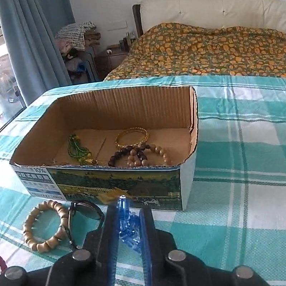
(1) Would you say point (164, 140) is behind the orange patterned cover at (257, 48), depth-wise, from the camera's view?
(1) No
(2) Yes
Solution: 1
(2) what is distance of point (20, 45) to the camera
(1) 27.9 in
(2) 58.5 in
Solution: 2
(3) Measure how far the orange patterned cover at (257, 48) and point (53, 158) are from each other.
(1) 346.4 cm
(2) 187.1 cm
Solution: 2
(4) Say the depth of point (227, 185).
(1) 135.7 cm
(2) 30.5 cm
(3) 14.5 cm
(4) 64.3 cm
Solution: 2
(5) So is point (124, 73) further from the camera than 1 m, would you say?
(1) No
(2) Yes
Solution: 2
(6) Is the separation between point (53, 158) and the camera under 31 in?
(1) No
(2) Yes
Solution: 2
